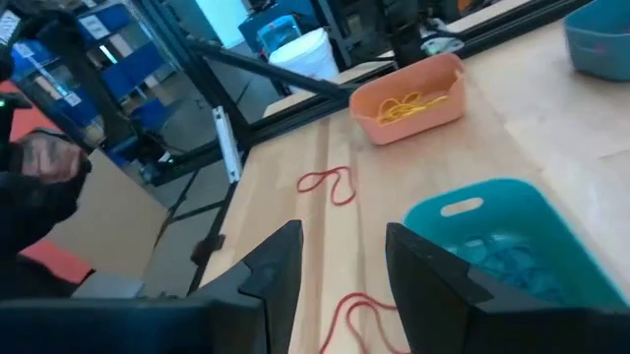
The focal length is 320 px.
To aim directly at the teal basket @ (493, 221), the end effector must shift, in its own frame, down.
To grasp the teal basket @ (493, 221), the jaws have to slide right.
